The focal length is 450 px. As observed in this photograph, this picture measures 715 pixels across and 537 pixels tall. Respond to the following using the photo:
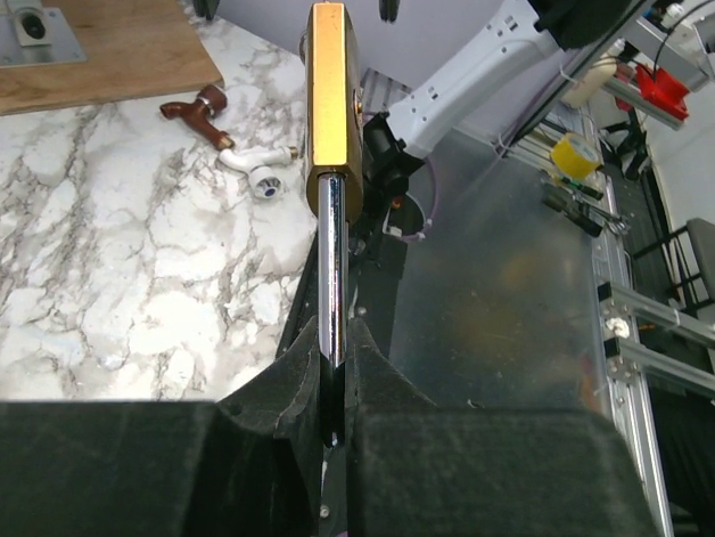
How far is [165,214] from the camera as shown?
553mm

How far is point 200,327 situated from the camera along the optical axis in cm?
50.6

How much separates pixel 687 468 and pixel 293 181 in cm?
87.0

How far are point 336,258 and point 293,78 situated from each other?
2.378 ft

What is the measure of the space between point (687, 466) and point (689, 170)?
2288mm

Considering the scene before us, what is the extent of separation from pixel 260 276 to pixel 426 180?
35.1 centimetres

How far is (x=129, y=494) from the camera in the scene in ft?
0.10

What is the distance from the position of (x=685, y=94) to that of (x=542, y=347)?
3.289 feet

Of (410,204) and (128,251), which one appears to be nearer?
(128,251)

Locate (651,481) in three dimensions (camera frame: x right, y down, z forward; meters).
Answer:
(0.438, 0.317, 0.653)

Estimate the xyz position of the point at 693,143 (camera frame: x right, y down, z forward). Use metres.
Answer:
(1.908, -0.710, 2.503)

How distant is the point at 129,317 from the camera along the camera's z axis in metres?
0.48

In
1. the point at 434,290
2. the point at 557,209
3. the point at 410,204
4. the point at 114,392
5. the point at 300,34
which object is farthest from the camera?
the point at 557,209

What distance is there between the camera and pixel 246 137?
25.92 inches

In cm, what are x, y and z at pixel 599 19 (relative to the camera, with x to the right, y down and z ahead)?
(23.4, -24.0, 42.8)

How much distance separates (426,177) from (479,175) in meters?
0.12

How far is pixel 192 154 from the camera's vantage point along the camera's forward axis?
23.97 inches

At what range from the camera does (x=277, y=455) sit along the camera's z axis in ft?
0.15

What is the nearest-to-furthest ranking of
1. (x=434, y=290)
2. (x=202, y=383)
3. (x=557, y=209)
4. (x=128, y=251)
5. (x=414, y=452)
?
(x=414, y=452) → (x=202, y=383) → (x=128, y=251) → (x=434, y=290) → (x=557, y=209)

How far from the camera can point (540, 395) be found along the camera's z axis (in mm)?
647

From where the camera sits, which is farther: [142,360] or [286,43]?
[286,43]

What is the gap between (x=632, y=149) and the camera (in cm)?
269.6

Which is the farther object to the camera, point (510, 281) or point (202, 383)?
point (510, 281)
